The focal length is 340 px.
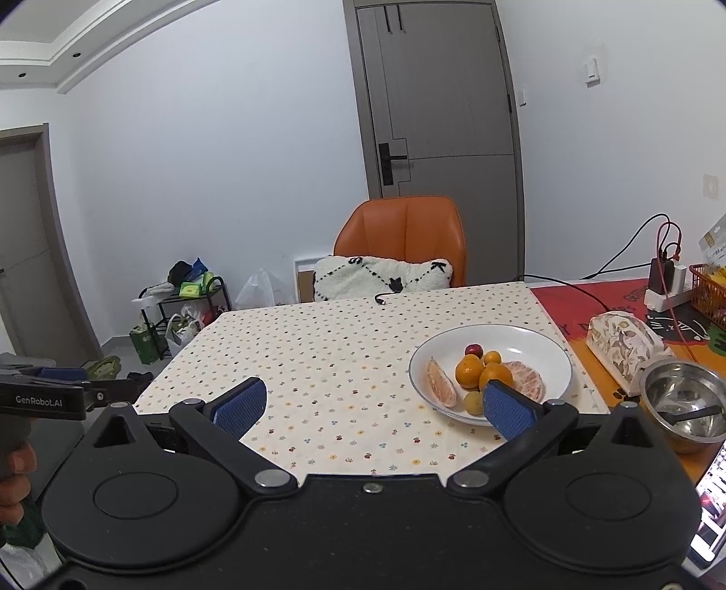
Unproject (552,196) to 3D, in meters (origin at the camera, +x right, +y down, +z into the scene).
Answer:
(0.846, -0.483, 1.382)

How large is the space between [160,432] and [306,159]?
189.5cm

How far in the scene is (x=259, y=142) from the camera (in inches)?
67.62

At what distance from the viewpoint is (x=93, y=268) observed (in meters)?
2.06

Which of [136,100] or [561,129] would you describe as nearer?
[561,129]

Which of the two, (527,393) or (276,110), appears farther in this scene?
(276,110)

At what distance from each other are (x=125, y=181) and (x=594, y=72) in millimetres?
2687

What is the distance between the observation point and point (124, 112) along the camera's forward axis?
160.0 centimetres

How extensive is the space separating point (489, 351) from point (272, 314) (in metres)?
0.47

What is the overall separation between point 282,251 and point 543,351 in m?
1.77

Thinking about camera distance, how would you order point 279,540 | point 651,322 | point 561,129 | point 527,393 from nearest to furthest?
point 279,540
point 527,393
point 651,322
point 561,129

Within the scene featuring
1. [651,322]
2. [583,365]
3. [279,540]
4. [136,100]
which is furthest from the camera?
[136,100]

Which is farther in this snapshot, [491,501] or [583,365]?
[583,365]

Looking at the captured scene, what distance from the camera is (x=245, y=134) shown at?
169.9 centimetres

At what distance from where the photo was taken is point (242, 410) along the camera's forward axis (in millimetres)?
110

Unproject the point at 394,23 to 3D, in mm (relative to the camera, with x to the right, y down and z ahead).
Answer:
(117, -1528, 1411)

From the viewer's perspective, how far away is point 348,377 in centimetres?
47.2

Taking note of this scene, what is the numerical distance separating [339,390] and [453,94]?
174.0cm

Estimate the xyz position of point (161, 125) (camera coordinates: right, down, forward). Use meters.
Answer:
(-1.363, -1.123, 1.659)

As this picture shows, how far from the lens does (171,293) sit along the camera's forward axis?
1906 mm

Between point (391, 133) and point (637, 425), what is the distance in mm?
1857

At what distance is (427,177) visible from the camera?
1.76 meters

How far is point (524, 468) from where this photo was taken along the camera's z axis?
0.06 meters
